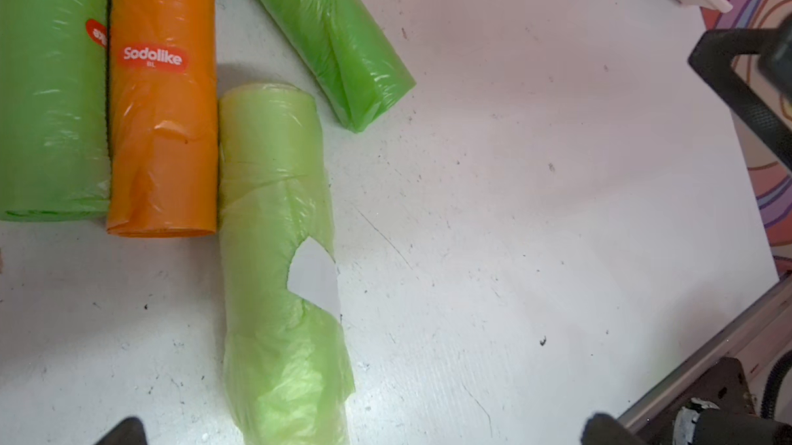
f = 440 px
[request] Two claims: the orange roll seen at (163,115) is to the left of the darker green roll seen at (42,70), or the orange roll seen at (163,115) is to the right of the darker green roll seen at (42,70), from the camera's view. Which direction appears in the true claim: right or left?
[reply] right
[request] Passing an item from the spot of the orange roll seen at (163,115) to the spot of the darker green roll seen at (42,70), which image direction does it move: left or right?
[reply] left
